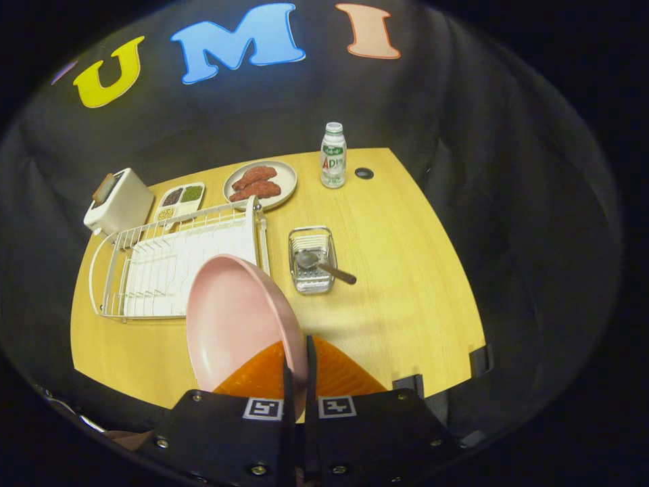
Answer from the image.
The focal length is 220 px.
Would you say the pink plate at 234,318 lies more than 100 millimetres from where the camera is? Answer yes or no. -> yes
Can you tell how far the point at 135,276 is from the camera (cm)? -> Around 40 centimetres.
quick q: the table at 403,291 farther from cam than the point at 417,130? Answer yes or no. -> no
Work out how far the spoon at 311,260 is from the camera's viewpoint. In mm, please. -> It's 405 millimetres away.
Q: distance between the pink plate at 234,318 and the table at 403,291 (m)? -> About 0.31 metres.
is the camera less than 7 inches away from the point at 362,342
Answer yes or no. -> no
